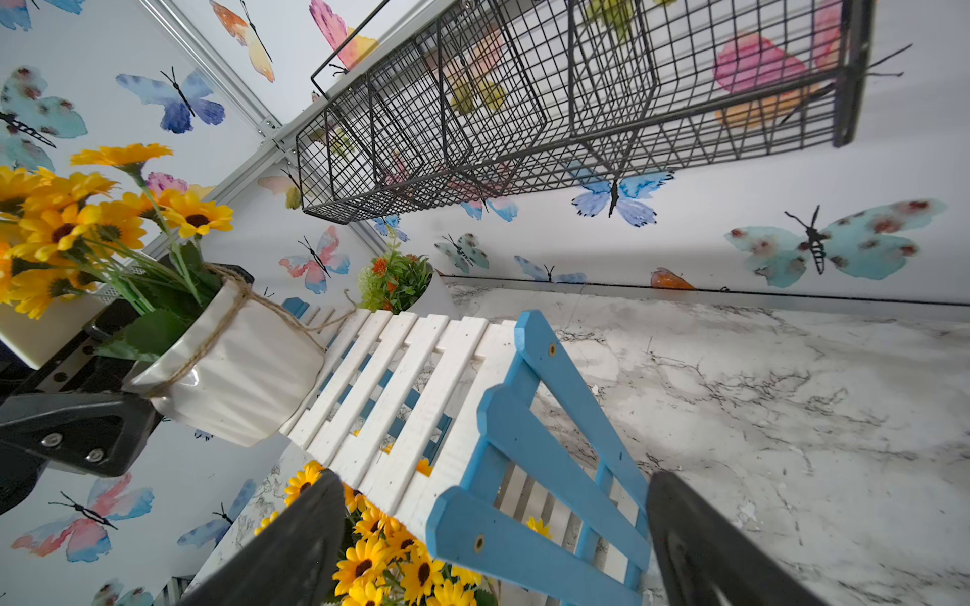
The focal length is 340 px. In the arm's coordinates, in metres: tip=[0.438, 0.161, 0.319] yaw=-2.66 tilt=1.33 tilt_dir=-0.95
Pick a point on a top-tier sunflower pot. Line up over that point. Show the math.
Top-tier sunflower pot: at (236, 367)
Spot straight below the gripper: below the picture
Offset right in the picture ≈ -0.184 m
Offset up in the picture ≈ 0.099 m
Picture right, in the arm's axes = (cos(yaw), sin(yaw)) = (cos(-2.66), sin(-2.66)) = (-0.886, -0.463)
Picture up, in the arm's axes = (-sin(yaw), cos(yaw)) = (0.463, -0.886)
Move = offset right × picture right + offset up × picture up = -0.184 × (-0.886, -0.463) + 0.099 × (0.463, -0.886) = (0.209, -0.003) m
Goal = tip + move = (0.438, 0.161) + (0.209, -0.003) = (0.647, 0.158) m
Length of the move = √(0.209² + (-0.003)²) = 0.209 m
Already lined up (within 0.02 m)? 0.209 ≥ 0.02, so no
